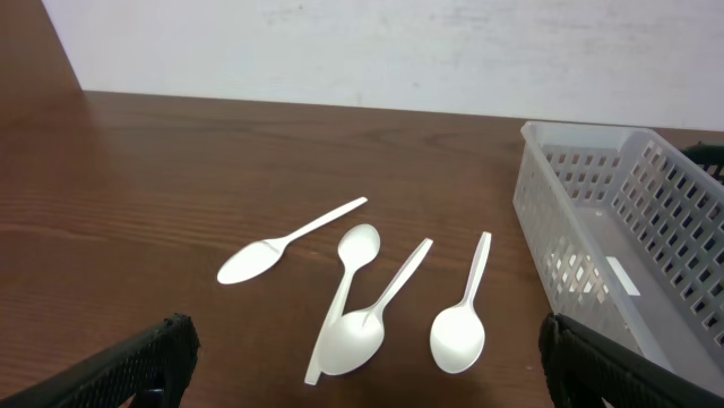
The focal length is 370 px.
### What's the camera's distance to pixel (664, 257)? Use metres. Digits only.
0.307

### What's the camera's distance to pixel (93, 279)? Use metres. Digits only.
0.308

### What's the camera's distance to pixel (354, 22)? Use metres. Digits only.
0.527

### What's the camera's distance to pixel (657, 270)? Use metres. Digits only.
0.313

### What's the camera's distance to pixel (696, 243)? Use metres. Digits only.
0.281

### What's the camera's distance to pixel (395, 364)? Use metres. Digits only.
0.256

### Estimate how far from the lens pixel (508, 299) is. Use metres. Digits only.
0.303

